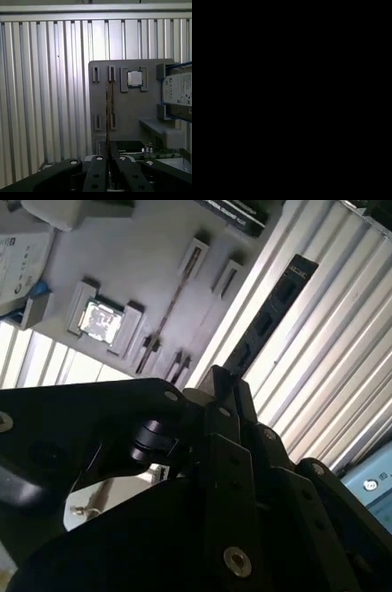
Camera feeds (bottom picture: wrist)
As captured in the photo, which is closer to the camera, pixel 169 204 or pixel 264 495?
pixel 264 495

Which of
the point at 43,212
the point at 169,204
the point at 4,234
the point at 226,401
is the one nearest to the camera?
the point at 226,401

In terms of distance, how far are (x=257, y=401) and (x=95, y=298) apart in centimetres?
20.3

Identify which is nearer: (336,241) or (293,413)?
(336,241)

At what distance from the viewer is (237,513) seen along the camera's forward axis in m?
0.073

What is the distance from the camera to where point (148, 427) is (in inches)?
4.10

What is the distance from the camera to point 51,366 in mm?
398

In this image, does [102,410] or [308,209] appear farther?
[308,209]

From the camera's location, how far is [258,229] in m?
0.255

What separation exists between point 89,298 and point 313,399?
259 mm

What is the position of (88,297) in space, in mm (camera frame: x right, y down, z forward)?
(-101, -93, 343)

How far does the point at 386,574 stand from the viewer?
82 mm

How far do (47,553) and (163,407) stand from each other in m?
0.054

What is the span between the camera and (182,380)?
0.386 m

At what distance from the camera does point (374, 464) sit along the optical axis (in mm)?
397

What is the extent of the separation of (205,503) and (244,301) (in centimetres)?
30.6

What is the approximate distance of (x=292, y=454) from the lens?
431mm

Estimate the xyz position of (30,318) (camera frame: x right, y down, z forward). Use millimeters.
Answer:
(-152, -71, 335)

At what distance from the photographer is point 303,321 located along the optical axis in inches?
14.09

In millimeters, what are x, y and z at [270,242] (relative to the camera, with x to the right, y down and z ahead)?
(70, -142, 327)

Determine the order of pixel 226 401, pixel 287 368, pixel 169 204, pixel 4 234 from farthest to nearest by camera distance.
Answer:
1. pixel 287 368
2. pixel 169 204
3. pixel 4 234
4. pixel 226 401

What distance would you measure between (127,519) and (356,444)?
0.408 metres

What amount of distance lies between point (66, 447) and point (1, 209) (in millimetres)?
230
